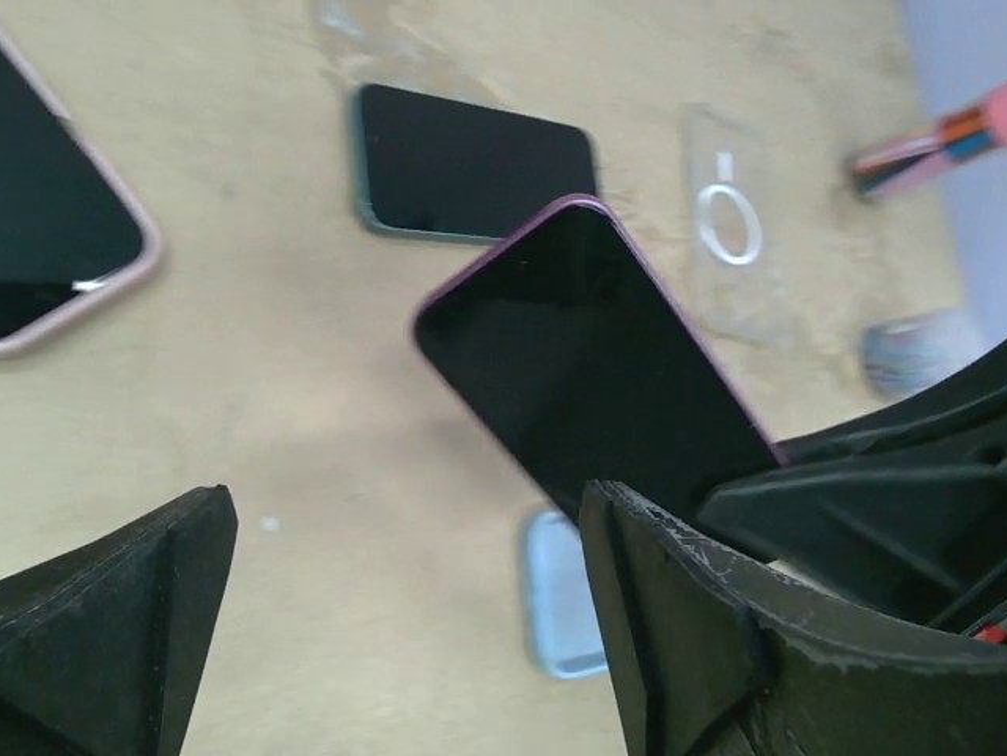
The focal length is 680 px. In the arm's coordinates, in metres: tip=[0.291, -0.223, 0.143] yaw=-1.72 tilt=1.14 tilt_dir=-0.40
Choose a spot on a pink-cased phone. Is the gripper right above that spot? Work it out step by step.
Pink-cased phone: pixel (132, 274)
Spot straight below the gripper: (261, 522)
Offset right in the picture ≈ -0.056 m
Offset up in the picture ≈ 0.085 m
Picture right, in the arm's axes = (cos(yaw), sin(yaw)) = (cos(-1.72), sin(-1.72)) = (-0.149, -0.989)
Picture up, in the arm's axes = (-sin(yaw), cos(yaw)) = (0.989, -0.149)
Move = offset right × picture right + offset up × picture up = -0.056 × (-0.149, -0.989) + 0.085 × (0.989, -0.149) = (0.092, 0.043) m
Goal = tip + move = (0.291, -0.223) + (0.092, 0.043) = (0.383, -0.180) m
Length of the move = √(0.092² + 0.043²) = 0.102 m
Lined up (within 0.02 m)? 0.102 ≥ 0.02, so no
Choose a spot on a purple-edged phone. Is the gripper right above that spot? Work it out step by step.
Purple-edged phone: pixel (554, 334)
Spot straight below the gripper: (261, 522)
Offset right in the picture ≈ 0.057 m
Offset up in the picture ≈ 0.052 m
Picture right, in the arm's axes = (cos(yaw), sin(yaw)) = (cos(-1.72), sin(-1.72)) = (-0.149, -0.989)
Picture up, in the arm's axes = (-sin(yaw), cos(yaw)) = (0.989, -0.149)
Move = offset right × picture right + offset up × picture up = 0.057 × (-0.149, -0.989) + 0.052 × (0.989, -0.149) = (0.043, -0.064) m
Goal = tip + move = (0.291, -0.223) + (0.043, -0.064) = (0.334, -0.287) m
Length of the move = √(0.043² + (-0.064)²) = 0.077 m
Lined up (within 0.02 m)? 0.077 ≥ 0.02, so no
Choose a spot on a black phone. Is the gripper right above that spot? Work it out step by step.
Black phone: pixel (466, 166)
Spot straight below the gripper: (261, 522)
Offset right in the picture ≈ 0.084 m
Offset up in the picture ≈ 0.171 m
Picture right, in the arm's axes = (cos(yaw), sin(yaw)) = (cos(-1.72), sin(-1.72)) = (-0.149, -0.989)
Picture up, in the arm's axes = (-sin(yaw), cos(yaw)) = (0.989, -0.149)
Move = offset right × picture right + offset up × picture up = 0.084 × (-0.149, -0.989) + 0.171 × (0.989, -0.149) = (0.157, -0.109) m
Goal = tip + move = (0.291, -0.223) + (0.157, -0.109) = (0.448, -0.332) m
Length of the move = √(0.157² + (-0.109)²) = 0.191 m
Lined up (within 0.02 m)? 0.191 ≥ 0.02, so no
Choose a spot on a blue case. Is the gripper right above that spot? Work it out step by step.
Blue case: pixel (562, 621)
Spot straight below the gripper: (261, 522)
Offset right in the picture ≈ 0.144 m
Offset up in the picture ≈ -0.043 m
Picture right, in the arm's axes = (cos(yaw), sin(yaw)) = (cos(-1.72), sin(-1.72)) = (-0.149, -0.989)
Picture up, in the arm's axes = (-sin(yaw), cos(yaw)) = (0.989, -0.149)
Move = offset right × picture right + offset up × picture up = 0.144 × (-0.149, -0.989) + (-0.043) × (0.989, -0.149) = (-0.064, -0.136) m
Goal = tip + move = (0.291, -0.223) + (-0.064, -0.136) = (0.227, -0.359) m
Length of the move = √((-0.064)² + (-0.136)²) = 0.150 m
Lined up (within 0.02 m)? 0.150 ≥ 0.02, so no
